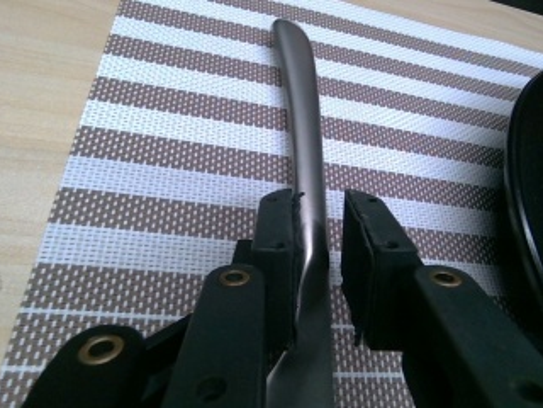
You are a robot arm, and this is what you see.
Operator: So how far away from us is the spot at pixel (175, 92) in this picture, in inches?
Robot: 5.2 inches.
Operator: How far is the spot at pixel (520, 152) from me, looking through this camera, in inches?
Robot: 4.7 inches.
Operator: Pick the nearer of the spot at pixel (143, 130) and the spot at pixel (382, 274).
Robot: The spot at pixel (382, 274).
Operator: Camera distance of the spot at pixel (287, 362), in inches?
Robot: 3.2 inches.
Operator: How far is the spot at pixel (114, 208) from where the picture was taken, in inches?
Robot: 4.2 inches.
Operator: How much distance separates the camera from the spot at pixel (67, 303), in inches?
Robot: 3.7 inches.
